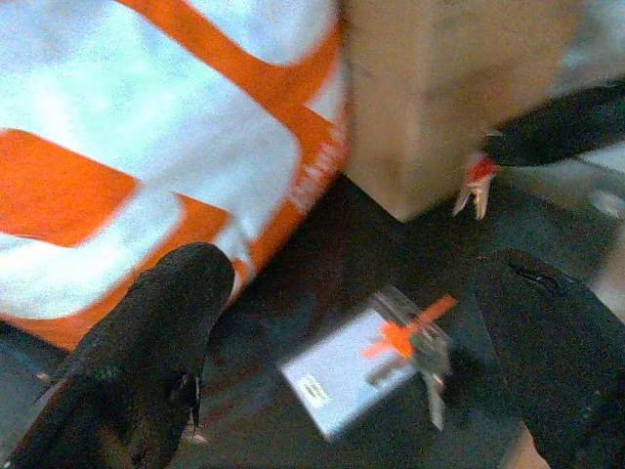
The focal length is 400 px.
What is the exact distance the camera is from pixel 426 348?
24.7 centimetres

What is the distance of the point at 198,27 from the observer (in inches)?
6.67

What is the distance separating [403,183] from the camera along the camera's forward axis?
30.1 centimetres

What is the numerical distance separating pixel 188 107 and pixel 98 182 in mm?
51

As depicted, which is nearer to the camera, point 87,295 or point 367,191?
point 87,295

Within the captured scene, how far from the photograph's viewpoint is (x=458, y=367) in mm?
242

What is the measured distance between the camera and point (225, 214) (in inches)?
8.96

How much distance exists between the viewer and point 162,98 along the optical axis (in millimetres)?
171

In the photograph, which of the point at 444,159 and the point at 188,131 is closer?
the point at 188,131

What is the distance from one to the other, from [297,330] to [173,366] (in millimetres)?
198

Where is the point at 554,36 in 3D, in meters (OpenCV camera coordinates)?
(0.159, -0.131, 0.263)

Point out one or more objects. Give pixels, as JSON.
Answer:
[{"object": "red-tagged key", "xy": [477, 185]}]

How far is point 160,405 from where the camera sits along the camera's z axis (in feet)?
0.219

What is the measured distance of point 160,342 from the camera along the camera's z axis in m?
0.067

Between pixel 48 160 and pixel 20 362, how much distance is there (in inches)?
7.26

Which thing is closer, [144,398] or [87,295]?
[144,398]

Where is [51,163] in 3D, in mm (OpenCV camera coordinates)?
(-104, -28, 156)

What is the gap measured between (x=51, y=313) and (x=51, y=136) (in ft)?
0.313
